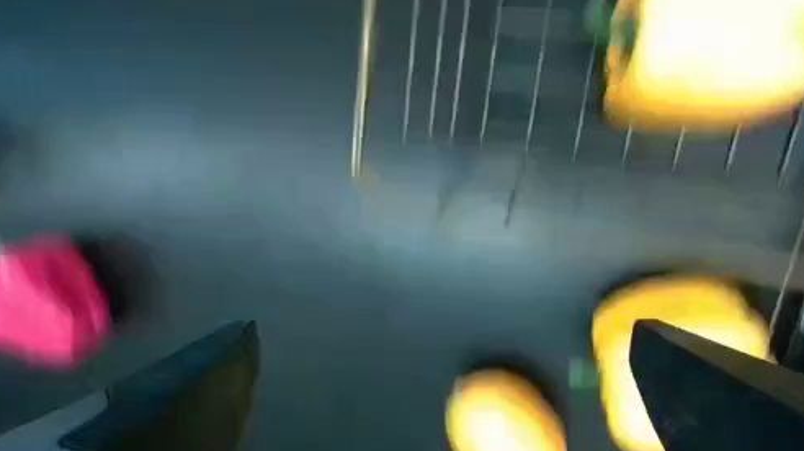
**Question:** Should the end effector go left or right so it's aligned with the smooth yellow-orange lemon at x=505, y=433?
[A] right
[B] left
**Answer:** A

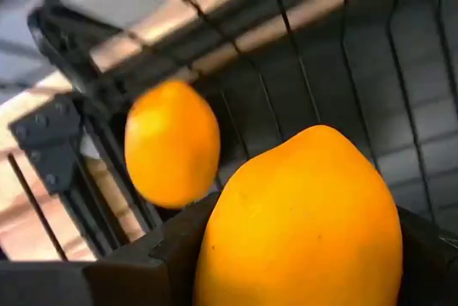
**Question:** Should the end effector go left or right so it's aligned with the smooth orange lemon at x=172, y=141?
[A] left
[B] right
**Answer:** A

